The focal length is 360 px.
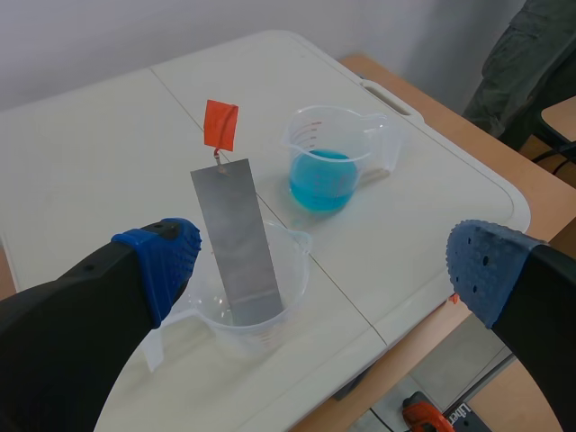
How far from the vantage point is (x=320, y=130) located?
1.332ft

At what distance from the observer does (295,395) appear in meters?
0.28

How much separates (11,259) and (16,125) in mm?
216

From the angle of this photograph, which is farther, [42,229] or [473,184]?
[473,184]

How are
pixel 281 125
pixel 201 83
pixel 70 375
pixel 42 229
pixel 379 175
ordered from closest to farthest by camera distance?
pixel 70 375
pixel 42 229
pixel 379 175
pixel 281 125
pixel 201 83

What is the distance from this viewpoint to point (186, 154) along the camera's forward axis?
43.8cm

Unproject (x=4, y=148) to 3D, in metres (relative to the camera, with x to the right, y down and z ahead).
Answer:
(-0.349, -0.092, 0.427)

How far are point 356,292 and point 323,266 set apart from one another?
0.135 ft

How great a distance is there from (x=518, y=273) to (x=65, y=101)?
0.58 metres

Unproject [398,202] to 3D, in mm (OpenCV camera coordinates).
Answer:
(124, -24, 409)

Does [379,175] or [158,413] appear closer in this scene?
[158,413]

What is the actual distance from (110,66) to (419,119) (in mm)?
574

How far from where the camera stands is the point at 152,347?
0.30 meters

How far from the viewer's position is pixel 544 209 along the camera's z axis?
0.70 m

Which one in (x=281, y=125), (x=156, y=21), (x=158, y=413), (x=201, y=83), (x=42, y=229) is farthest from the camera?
(x=156, y=21)

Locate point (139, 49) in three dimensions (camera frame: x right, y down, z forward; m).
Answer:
(-0.295, -0.337, 0.682)

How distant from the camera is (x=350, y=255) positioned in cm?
36.3

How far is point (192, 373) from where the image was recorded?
28.8 cm

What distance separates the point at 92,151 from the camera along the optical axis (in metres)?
0.43

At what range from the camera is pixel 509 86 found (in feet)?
3.50

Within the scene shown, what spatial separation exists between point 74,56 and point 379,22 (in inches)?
30.83

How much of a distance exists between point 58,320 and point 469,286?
0.331 ft

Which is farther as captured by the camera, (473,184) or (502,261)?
(473,184)
